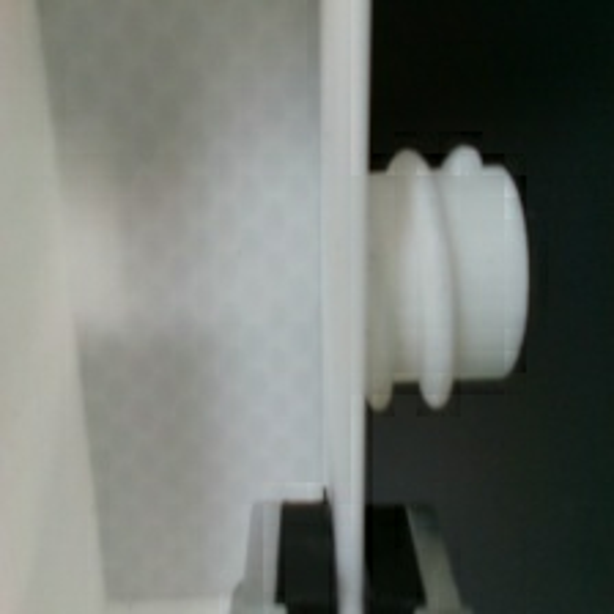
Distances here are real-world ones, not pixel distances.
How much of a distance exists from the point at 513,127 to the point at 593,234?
28mm

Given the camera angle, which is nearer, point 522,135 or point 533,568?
point 522,135

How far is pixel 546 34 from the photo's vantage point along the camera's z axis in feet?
0.333

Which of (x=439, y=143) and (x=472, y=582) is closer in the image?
(x=439, y=143)

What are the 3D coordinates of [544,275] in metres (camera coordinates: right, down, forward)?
(0.060, -0.004, 0.113)

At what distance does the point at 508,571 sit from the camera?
12.8 cm

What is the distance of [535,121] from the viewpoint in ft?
0.345

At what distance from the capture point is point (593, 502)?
0.413ft

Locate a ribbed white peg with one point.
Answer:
(453, 280)

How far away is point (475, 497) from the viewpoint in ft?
0.404

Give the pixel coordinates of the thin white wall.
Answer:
(344, 248)

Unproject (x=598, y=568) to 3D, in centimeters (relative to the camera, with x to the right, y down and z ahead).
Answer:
(8.6, 4.5, 13.0)

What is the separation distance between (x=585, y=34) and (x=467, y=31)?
0.094 feet

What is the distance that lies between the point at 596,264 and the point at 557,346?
0.049ft

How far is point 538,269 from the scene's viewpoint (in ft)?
0.368

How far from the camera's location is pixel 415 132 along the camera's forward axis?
105mm

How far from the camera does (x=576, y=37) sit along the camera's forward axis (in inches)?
4.02
